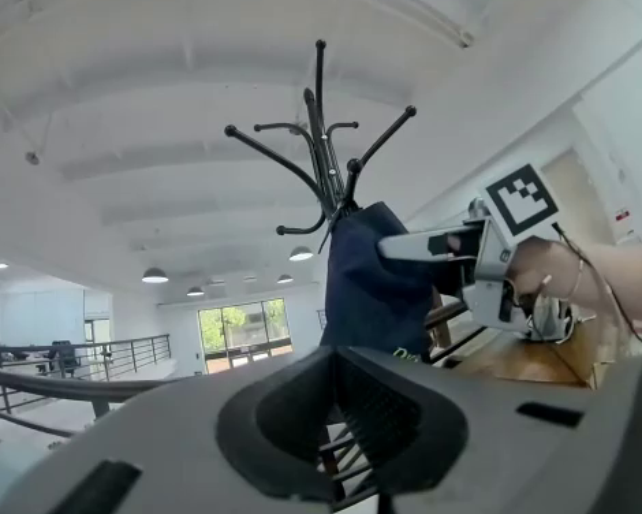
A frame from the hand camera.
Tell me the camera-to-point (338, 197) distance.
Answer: Approximately 36.7cm.
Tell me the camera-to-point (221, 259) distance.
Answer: Approximately 619.6cm.
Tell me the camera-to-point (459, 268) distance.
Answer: Approximately 20.4cm.
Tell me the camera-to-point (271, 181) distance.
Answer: Approximately 391.6cm.
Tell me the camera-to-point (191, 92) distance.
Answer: Approximately 181.7cm.
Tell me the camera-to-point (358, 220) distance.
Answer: Approximately 27.4cm.
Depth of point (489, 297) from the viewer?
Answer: It's roughly 16.3cm from the lens.
